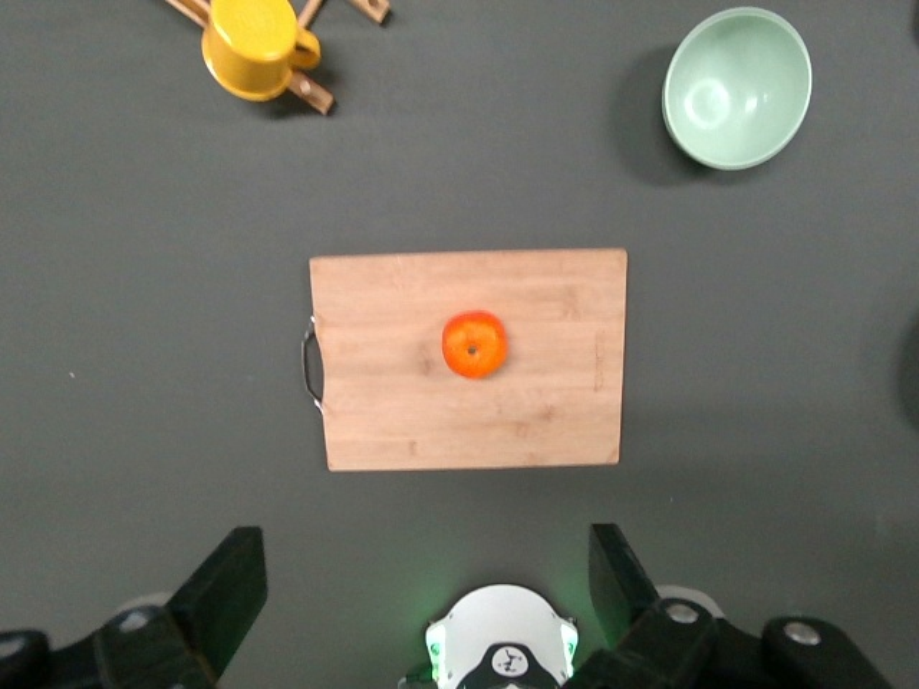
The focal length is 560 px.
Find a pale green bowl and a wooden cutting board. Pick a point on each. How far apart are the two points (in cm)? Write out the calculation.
Pale green bowl: pixel (737, 86), depth ≈ 53.8 cm
Wooden cutting board: pixel (409, 409), depth ≈ 61.4 cm
Gap across the image ≈ 45.9 cm
Depth gap = 61.4 − 53.8 = 7.6 cm
Straight-line distance = √(gap across the image² + depth gap²) = √(45.9² + 7.6²) = 46.5 cm
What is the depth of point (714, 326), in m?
0.61
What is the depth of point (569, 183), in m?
0.57
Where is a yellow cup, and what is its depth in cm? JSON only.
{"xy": [259, 50], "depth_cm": 44.2}
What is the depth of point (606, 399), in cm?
61.3
